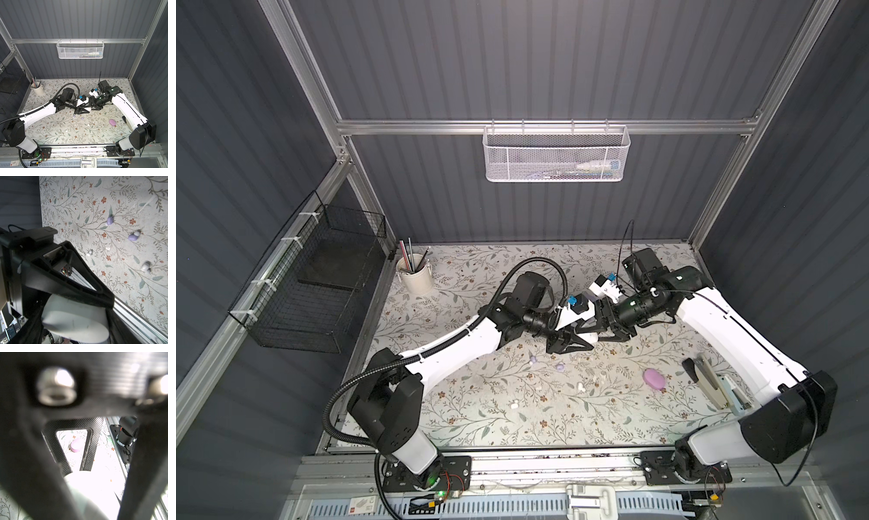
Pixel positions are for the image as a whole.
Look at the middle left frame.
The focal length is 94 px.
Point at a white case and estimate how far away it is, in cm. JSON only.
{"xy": [73, 315], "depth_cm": 7.0}
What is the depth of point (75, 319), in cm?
7.0
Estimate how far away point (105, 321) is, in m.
0.075
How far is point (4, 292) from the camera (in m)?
0.099
